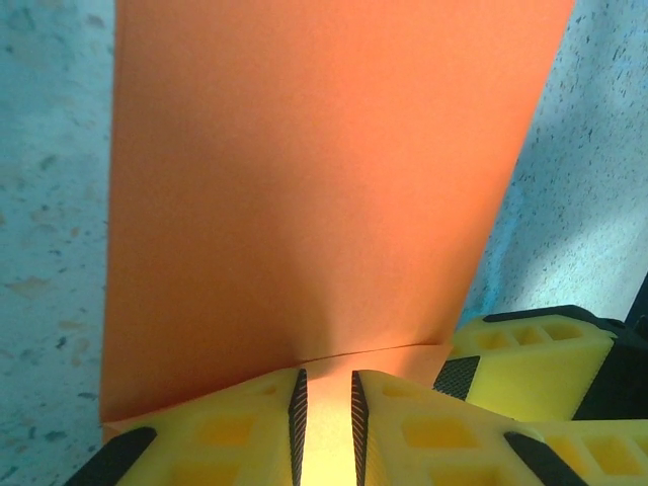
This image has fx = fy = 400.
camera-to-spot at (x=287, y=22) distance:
65mm
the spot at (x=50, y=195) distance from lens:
51mm
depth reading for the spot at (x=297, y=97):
72mm
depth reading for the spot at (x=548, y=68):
122mm
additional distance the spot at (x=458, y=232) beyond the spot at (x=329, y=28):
49mm
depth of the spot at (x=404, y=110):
89mm
